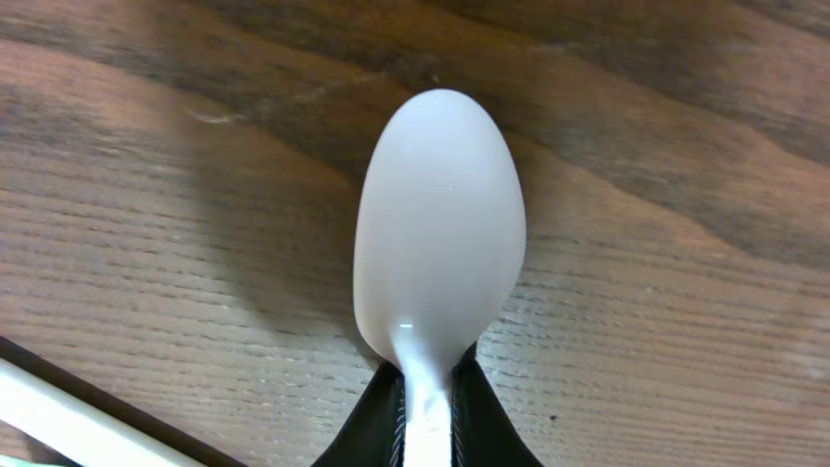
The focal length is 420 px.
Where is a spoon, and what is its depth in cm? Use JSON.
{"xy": [438, 241], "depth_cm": 7.7}
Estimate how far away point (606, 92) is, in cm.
6.8
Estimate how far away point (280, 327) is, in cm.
9.0
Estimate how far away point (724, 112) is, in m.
0.070
